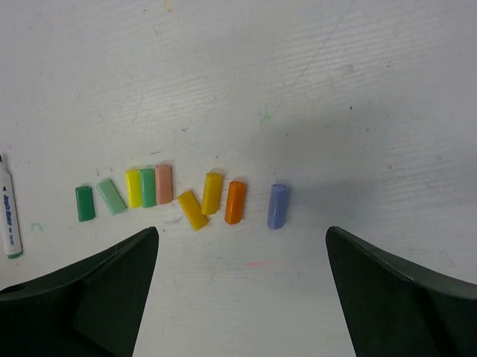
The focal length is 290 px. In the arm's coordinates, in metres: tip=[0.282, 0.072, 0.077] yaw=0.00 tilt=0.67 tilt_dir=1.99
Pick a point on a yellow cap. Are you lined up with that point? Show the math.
Yellow cap: at (133, 175)
Spot straight below the gripper: (271, 184)
Gap right in the picture ≈ -0.112 m
Gap up in the picture ≈ 0.000 m
Picture right, in the arm's axes = (cos(yaw), sin(yaw)) = (cos(0.00), sin(0.00)) = (1.000, 0.000)
Picture up, in the arm's axes = (-sin(yaw), cos(yaw)) = (0.000, 1.000)
Move = gap right × picture right + gap up × picture up = -0.112 × (1.000, 0.000) + 0.000 × (0.000, 1.000) = (-0.112, 0.000) m
Target = tip + move = (0.282, 0.072) + (-0.112, 0.000) = (0.170, 0.072) m
Length of the move = √((-0.112)² + 0.000²) = 0.112 m
Lined up (within 0.02 m)? 0.112 ≥ 0.02, so no
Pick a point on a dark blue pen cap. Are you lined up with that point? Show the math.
Dark blue pen cap: at (280, 191)
Spot straight below the gripper: (271, 184)
Gap right in the picture ≈ 0.007 m
Gap up in the picture ≈ -0.004 m
Picture right, in the arm's axes = (cos(yaw), sin(yaw)) = (cos(0.00), sin(0.00)) = (1.000, 0.000)
Picture up, in the arm's axes = (-sin(yaw), cos(yaw)) = (0.000, 1.000)
Move = gap right × picture right + gap up × picture up = 0.007 × (1.000, 0.000) + (-0.004) × (0.000, 1.000) = (0.007, -0.004) m
Target = tip + move = (0.282, 0.072) + (0.007, -0.004) = (0.289, 0.068) m
Length of the move = √(0.007² + (-0.004)²) = 0.008 m
Lined up (within 0.02 m)? 0.008 < 0.02, so yes
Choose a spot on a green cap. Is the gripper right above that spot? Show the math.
Green cap: at (108, 191)
Spot straight below the gripper: (271, 184)
Gap right in the picture ≈ -0.139 m
Gap up in the picture ≈ -0.016 m
Picture right, in the arm's axes = (cos(yaw), sin(yaw)) = (cos(0.00), sin(0.00)) = (1.000, 0.000)
Picture up, in the arm's axes = (-sin(yaw), cos(yaw)) = (0.000, 1.000)
Move = gap right × picture right + gap up × picture up = -0.139 × (1.000, 0.000) + (-0.016) × (0.000, 1.000) = (-0.139, -0.016) m
Target = tip + move = (0.282, 0.072) + (-0.139, -0.016) = (0.143, 0.056) m
Length of the move = √((-0.139)² + (-0.016)²) = 0.140 m
Lined up (within 0.02 m)? 0.140 ≥ 0.02, so no
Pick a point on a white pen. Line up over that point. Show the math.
White pen: at (9, 219)
Spot straight below the gripper: (271, 184)
Gap right in the picture ≈ -0.267 m
Gap up in the picture ≈ -0.058 m
Picture right, in the arm's axes = (cos(yaw), sin(yaw)) = (cos(0.00), sin(0.00)) = (1.000, 0.000)
Picture up, in the arm's axes = (-sin(yaw), cos(yaw)) = (0.000, 1.000)
Move = gap right × picture right + gap up × picture up = -0.267 × (1.000, 0.000) + (-0.058) × (0.000, 1.000) = (-0.267, -0.058) m
Target = tip + move = (0.282, 0.072) + (-0.267, -0.058) = (0.015, 0.014) m
Length of the move = √((-0.267)² + (-0.058)²) = 0.273 m
Lined up before the move (within 0.02 m)? 0.273 ≥ 0.02, so no
